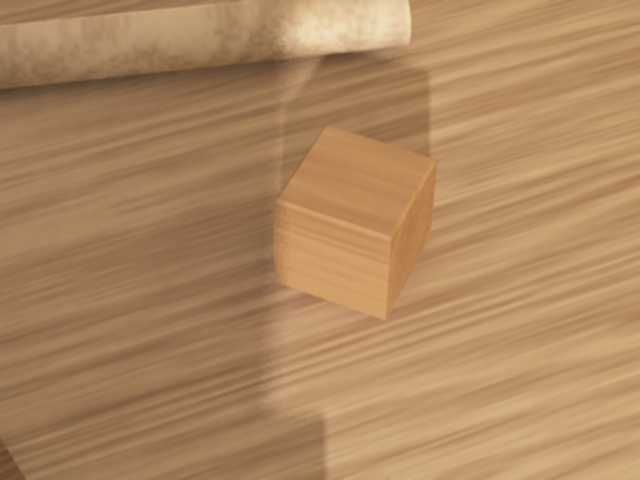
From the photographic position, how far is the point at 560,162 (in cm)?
55.2

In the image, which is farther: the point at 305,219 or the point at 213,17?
the point at 213,17

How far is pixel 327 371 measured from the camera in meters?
0.48

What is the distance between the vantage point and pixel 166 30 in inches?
22.33

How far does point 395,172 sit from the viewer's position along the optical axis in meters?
0.49

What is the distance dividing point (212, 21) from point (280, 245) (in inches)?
4.80

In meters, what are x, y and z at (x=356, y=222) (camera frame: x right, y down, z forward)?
(0.012, -0.006, 0.471)

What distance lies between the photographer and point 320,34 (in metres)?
0.58

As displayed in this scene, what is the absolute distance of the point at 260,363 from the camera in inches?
19.06

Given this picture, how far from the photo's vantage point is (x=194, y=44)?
0.57 metres

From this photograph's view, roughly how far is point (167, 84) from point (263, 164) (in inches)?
2.41

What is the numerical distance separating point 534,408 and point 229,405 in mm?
101

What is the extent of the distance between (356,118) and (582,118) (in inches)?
3.54

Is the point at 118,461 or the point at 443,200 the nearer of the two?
the point at 118,461

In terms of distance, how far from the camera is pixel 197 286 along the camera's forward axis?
1.664 ft

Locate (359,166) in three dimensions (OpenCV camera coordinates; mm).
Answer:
(14, -25, 489)

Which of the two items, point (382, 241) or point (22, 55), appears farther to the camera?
point (22, 55)

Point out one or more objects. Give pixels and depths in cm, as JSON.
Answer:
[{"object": "block", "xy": [354, 221], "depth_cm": 47.1}]
